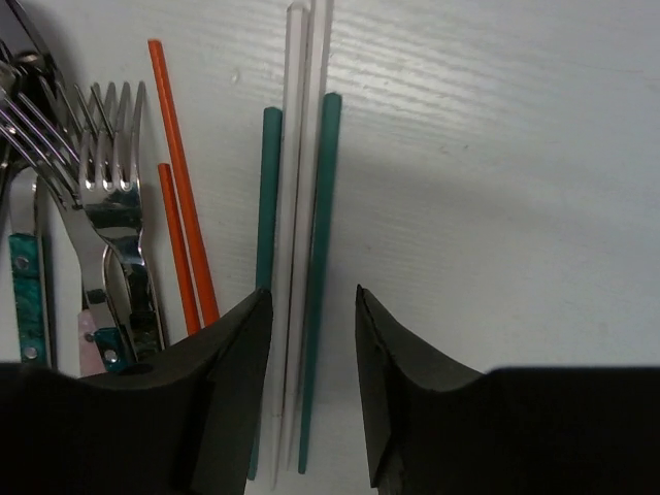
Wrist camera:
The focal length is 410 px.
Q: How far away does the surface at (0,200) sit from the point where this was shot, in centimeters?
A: Depth: 17.1 centimeters.
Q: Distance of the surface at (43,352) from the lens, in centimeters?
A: About 19.1 centimeters from the camera.
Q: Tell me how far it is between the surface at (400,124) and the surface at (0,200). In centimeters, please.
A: Around 17.3 centimeters.
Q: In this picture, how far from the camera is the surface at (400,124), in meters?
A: The surface at (400,124) sits about 0.164 meters away.
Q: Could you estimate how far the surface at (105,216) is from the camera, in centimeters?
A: Depth: 16.0 centimeters.
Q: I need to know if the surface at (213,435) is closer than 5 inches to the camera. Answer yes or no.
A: yes
